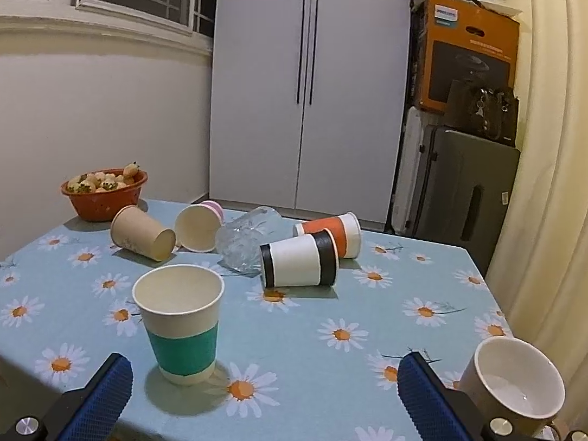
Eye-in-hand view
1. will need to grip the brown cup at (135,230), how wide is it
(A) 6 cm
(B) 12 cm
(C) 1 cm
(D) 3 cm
(A)
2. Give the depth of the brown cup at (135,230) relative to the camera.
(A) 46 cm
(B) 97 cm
(A)
